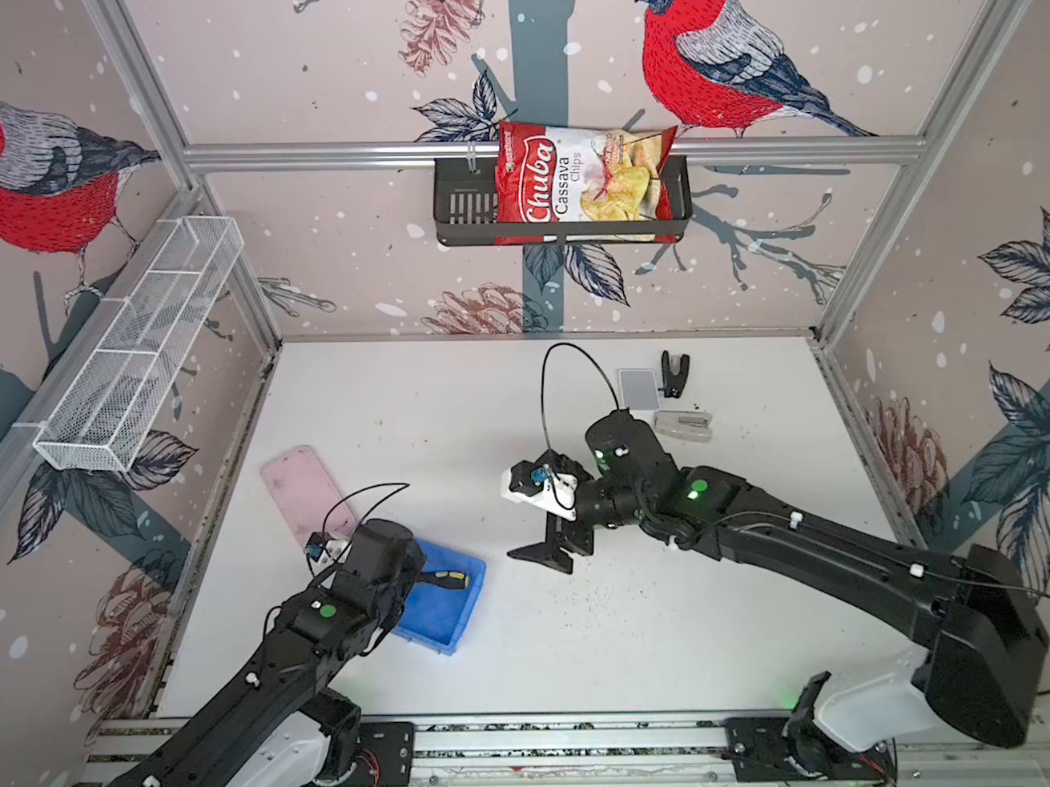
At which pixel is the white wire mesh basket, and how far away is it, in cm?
(142, 333), 80.9 cm
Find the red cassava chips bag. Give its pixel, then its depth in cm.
(547, 173), 89.2 cm
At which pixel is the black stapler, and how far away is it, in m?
(672, 383), 1.122 m
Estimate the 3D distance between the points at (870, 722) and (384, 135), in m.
1.01
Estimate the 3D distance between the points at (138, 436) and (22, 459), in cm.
10.8
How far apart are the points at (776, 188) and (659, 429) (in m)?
0.47
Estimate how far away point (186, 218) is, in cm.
91.6
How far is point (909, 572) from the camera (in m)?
0.46
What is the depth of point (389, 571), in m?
0.66
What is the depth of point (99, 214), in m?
0.80
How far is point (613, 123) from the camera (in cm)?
93.5
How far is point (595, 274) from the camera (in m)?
1.18
